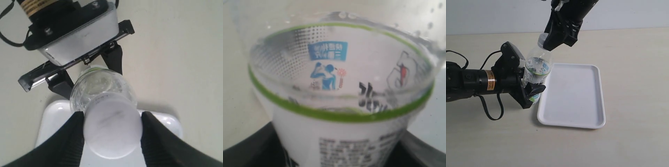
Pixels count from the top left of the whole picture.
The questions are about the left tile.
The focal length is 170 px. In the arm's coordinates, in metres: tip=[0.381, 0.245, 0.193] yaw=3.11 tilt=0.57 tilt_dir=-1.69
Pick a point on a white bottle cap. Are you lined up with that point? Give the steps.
White bottle cap: at (112, 129)
Going straight down, the gripper lands at: (102, 117)
Gap right in the picture ≈ -0.003 m
Gap up in the picture ≈ -0.001 m
Picture right, in the arm's axes = (cos(yaw), sin(yaw)) = (cos(3.11), sin(3.11)) = (-1.000, 0.032)
Picture up, in the arm's axes = (-sin(yaw), cos(yaw)) = (-0.032, -1.000)
Move = gap right × picture right + gap up × picture up = -0.003 × (-1.000, 0.032) + (-0.001) × (-0.032, -1.000) = (0.003, 0.001) m
New position = tip + move = (0.381, 0.245) + (0.003, 0.001) = (0.384, 0.246) m
Length of the move = √(0.003² + 0.001²) = 0.003 m
Lined up (within 0.02 m)? 0.003 < 0.02, so yes
